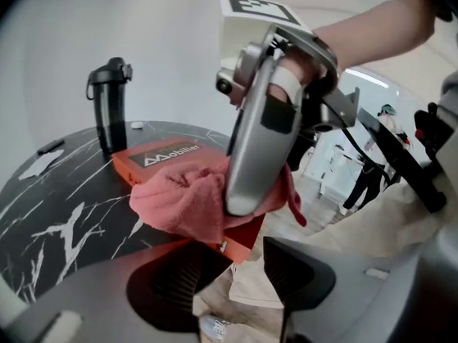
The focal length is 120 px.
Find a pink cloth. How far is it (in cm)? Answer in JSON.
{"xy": [181, 200], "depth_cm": 7.7}
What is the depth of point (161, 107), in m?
0.657
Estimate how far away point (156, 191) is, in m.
0.077
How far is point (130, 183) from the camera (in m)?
0.156
